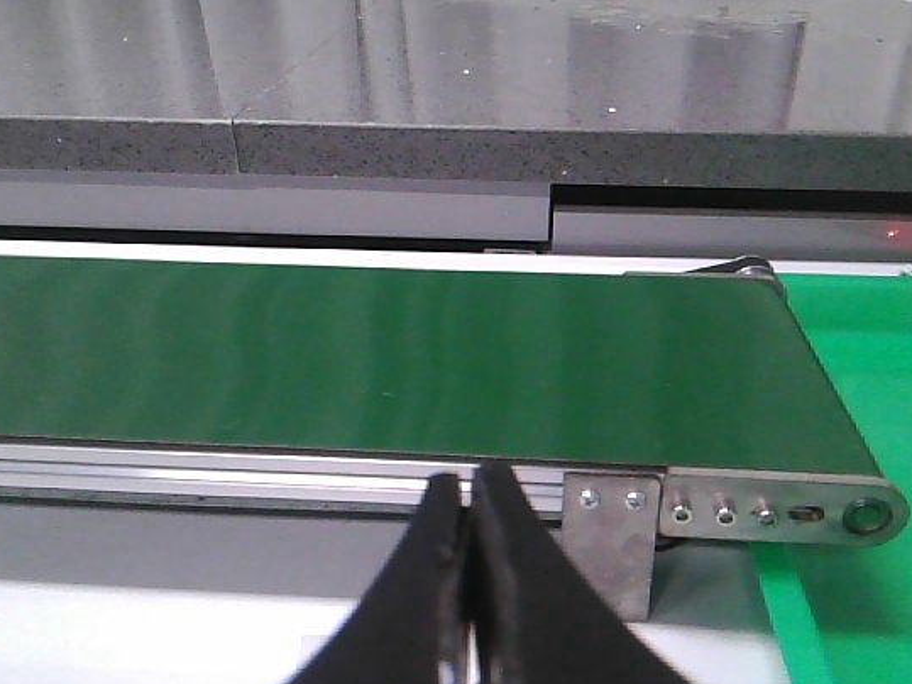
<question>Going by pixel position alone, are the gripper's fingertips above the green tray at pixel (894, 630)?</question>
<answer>yes</answer>
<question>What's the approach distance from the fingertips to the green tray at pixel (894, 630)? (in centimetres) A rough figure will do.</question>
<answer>15</answer>
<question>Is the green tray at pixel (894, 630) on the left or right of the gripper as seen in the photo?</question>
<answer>right</answer>
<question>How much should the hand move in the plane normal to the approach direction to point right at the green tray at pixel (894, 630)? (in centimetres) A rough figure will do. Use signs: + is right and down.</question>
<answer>(15, 15)</answer>
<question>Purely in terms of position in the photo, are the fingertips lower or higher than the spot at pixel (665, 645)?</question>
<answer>higher</answer>
